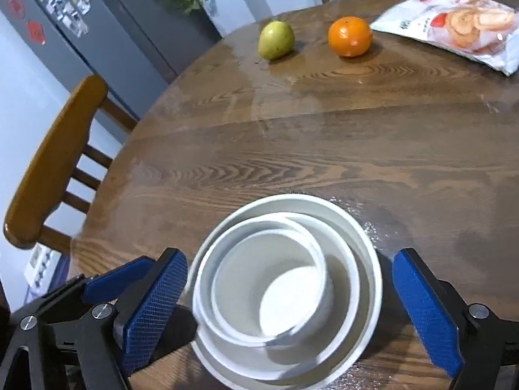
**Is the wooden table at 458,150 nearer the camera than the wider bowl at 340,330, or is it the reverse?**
The wider bowl.

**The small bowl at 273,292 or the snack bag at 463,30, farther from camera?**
The snack bag.

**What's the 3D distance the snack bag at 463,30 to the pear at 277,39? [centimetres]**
Approx. 26.1 centimetres.

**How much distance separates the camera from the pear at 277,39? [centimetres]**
Approx. 40.2 centimetres.

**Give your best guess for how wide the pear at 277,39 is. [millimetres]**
Approx. 57 millimetres.

